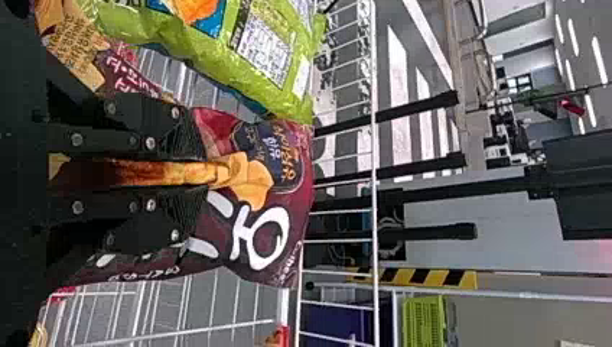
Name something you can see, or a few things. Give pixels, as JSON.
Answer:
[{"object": "dark red bag", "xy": [292, 195]}]

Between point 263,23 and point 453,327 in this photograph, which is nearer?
point 263,23

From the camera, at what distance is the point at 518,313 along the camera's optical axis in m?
1.496

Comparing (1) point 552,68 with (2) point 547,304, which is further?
(1) point 552,68

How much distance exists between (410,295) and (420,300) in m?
0.088

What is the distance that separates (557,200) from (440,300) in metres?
0.719

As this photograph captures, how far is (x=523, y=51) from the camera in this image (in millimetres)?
7726

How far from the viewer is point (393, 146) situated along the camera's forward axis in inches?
124.24

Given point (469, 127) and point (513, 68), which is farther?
point (513, 68)

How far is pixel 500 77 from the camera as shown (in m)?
7.913

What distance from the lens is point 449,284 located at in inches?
64.70

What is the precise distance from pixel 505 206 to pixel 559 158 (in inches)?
30.10

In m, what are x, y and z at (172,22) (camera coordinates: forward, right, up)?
(0.192, -0.085, 0.092)

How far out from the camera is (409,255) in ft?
6.248

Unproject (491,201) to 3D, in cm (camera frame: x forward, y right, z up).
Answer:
(173.5, 100.7, -16.5)

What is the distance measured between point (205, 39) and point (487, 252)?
1.866m

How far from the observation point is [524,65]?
25.064 ft

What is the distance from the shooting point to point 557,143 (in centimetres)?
103.7
